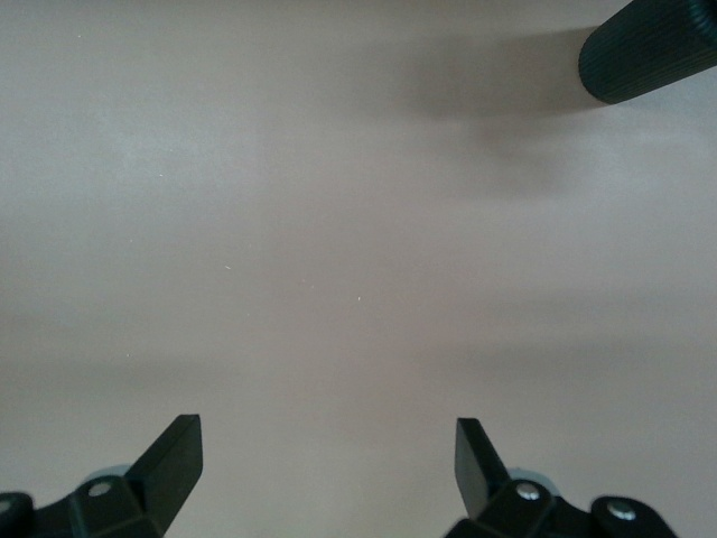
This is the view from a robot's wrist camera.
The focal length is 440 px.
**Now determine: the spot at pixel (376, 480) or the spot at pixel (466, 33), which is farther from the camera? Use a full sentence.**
Comparing how far the spot at pixel (376, 480) and the spot at pixel (466, 33) are from the camera, the farther is the spot at pixel (376, 480).

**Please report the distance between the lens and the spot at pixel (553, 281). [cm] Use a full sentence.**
The camera sees the spot at pixel (553, 281) at a depth of 57.2 centimeters.

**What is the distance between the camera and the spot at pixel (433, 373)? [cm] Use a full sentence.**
Looking through the camera, the spot at pixel (433, 373) is about 59.4 centimeters away.

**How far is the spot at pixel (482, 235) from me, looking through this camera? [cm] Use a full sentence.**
Looking through the camera, the spot at pixel (482, 235) is about 56.2 centimeters away.

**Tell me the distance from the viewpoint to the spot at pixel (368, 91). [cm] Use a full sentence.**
The spot at pixel (368, 91) is at a depth of 53.3 centimeters.

